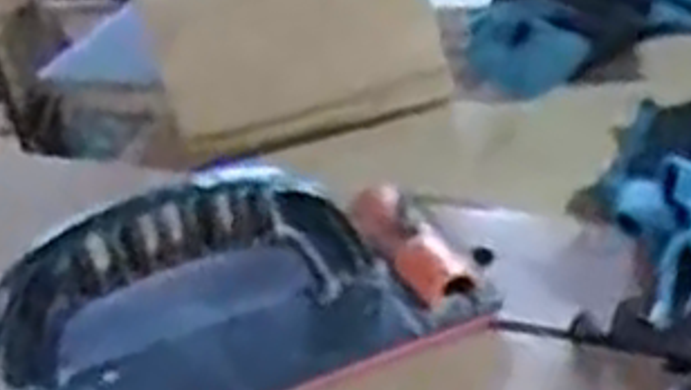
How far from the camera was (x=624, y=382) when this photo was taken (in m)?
0.546

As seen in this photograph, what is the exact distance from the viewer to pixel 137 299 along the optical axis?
580 millimetres

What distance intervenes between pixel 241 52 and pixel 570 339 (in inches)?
10.51

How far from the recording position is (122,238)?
571mm

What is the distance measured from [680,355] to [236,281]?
0.170 meters

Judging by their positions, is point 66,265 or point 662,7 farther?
point 662,7

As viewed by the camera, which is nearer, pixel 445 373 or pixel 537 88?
pixel 445 373

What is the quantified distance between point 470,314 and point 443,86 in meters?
0.221

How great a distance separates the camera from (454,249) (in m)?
0.609

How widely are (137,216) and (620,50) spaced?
12.66 inches

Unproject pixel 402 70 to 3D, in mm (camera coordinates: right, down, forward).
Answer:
(29, -62, 775)

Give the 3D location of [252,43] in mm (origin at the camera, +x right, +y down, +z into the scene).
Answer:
(-45, -74, 764)

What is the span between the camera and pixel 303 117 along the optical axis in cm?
77.9

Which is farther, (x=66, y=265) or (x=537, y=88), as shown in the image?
(x=537, y=88)

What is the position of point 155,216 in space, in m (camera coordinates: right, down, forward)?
(-0.069, 0.008, 0.573)

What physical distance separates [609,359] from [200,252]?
157 mm

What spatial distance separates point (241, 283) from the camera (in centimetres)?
59.3

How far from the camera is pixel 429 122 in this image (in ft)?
2.584

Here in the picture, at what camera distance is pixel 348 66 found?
30.37 inches

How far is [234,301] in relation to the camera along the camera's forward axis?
594 millimetres

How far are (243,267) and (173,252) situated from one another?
0.028 meters
